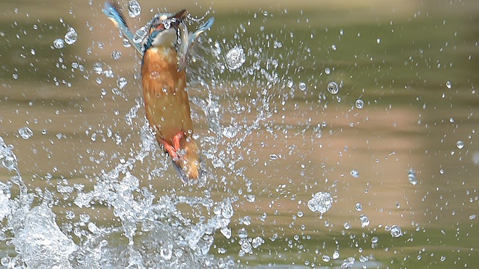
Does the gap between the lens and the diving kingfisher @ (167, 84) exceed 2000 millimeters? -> no
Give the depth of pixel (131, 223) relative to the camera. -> ~1045 millimeters
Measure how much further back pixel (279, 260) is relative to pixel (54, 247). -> ~170 millimeters
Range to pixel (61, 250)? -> ~994 millimeters
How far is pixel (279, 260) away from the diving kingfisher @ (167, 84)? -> ~384 millimeters
